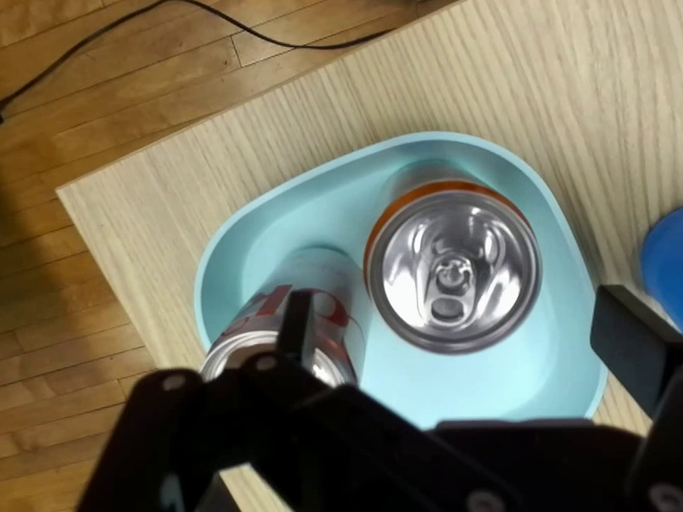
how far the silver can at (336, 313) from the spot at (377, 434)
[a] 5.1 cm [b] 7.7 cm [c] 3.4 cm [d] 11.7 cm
d
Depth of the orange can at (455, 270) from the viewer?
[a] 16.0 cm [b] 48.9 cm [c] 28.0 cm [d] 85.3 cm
a
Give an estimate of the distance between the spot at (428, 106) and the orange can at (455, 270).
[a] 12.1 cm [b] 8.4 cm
a
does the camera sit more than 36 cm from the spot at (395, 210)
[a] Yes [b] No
b
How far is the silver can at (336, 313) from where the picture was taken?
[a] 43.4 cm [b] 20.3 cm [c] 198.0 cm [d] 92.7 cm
b
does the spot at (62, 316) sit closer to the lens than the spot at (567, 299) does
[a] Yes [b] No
b
